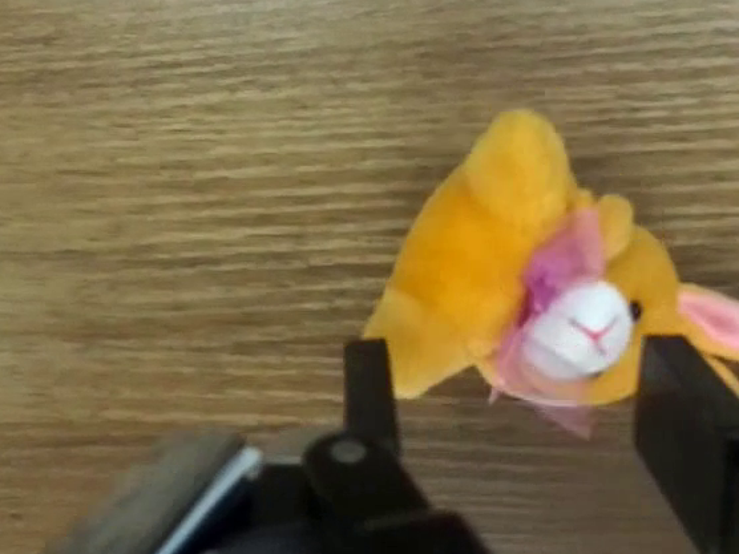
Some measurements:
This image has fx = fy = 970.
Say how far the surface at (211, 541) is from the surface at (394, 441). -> 3.3 centimetres
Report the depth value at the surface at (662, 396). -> 14.8 centimetres
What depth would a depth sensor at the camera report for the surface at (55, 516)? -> 23.8 centimetres
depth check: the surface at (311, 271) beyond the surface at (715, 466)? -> yep
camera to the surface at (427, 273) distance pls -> 18.4 centimetres
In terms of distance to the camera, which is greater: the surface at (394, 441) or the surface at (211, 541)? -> the surface at (394, 441)
